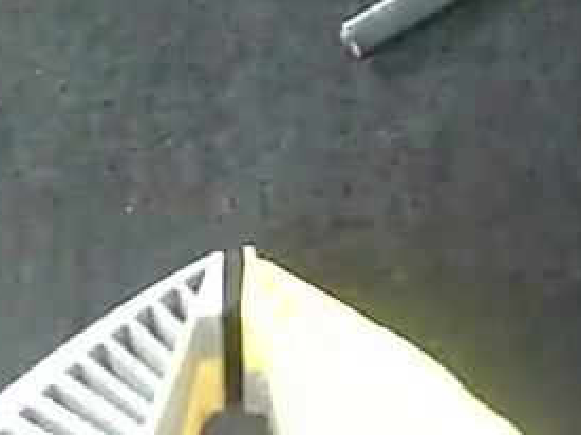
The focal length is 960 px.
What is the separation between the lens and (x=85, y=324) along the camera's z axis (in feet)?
0.443

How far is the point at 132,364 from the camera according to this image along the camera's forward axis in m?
0.105

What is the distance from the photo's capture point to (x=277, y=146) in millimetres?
129

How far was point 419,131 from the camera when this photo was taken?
0.409ft

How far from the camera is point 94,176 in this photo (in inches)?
5.28

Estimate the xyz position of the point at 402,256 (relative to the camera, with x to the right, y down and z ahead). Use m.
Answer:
(0.015, 0.005, 0.126)

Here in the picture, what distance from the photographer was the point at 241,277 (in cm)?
12.8

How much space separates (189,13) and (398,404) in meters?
0.063

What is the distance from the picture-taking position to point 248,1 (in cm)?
12.9

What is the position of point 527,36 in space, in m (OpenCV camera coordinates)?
(0.030, -0.023, 0.122)

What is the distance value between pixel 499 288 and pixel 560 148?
1.9cm

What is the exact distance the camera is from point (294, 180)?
0.128 metres

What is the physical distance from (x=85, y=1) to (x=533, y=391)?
8.0 cm

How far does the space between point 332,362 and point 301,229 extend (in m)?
0.029

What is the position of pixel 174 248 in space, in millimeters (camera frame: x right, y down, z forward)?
(-16, 4, 132)

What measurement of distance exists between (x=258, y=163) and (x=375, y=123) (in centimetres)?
1.7

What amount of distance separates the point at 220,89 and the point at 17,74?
0.030m

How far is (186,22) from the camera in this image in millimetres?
131
